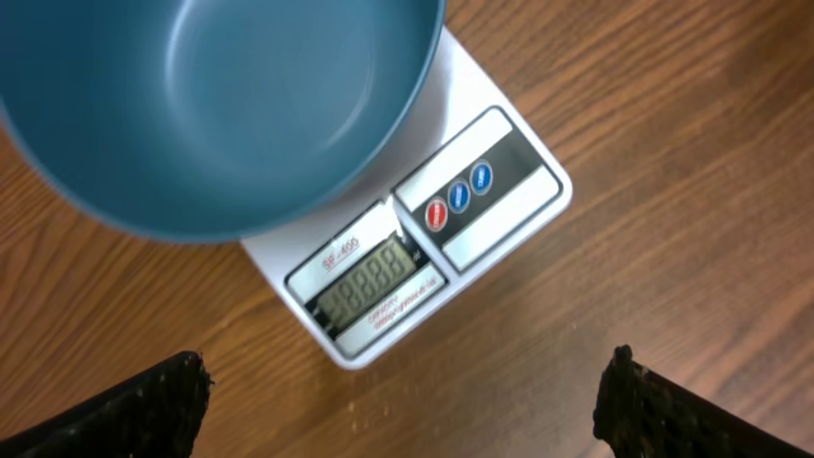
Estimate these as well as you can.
Question: Tell me how the hand must move, in its own frame, to be at the bowl at pixel (218,103).
Answer: left: 9 centimeters, up: 4 centimeters and forward: 14 centimeters

Question: Along the gripper's forward direction, how far do the fingertips have left to the scale at pixel (477,191)?
Answer: approximately 12 centimeters

Question: Check whether the end effector's approach axis comes within 2 centimeters of the scale at pixel (477,191).
Answer: no

